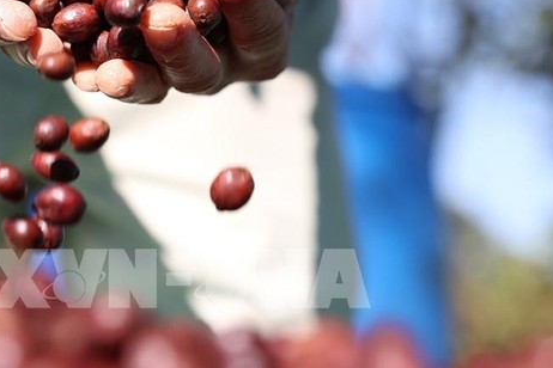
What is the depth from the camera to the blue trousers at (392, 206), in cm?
116.8
